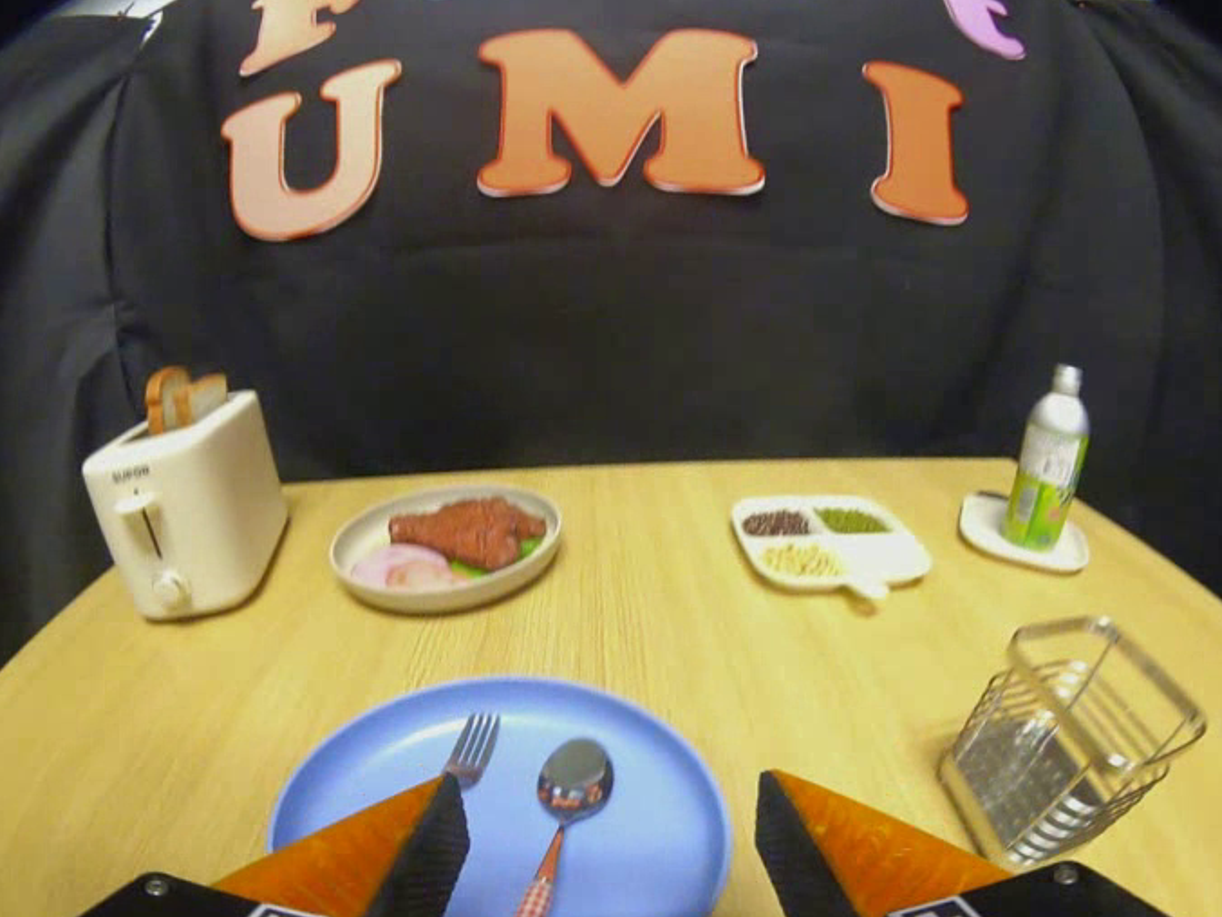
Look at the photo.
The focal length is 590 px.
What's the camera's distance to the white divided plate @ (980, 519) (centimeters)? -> 49.6 centimeters
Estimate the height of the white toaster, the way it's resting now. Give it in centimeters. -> 15.7 centimeters
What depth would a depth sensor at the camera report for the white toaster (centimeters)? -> 36.6 centimeters
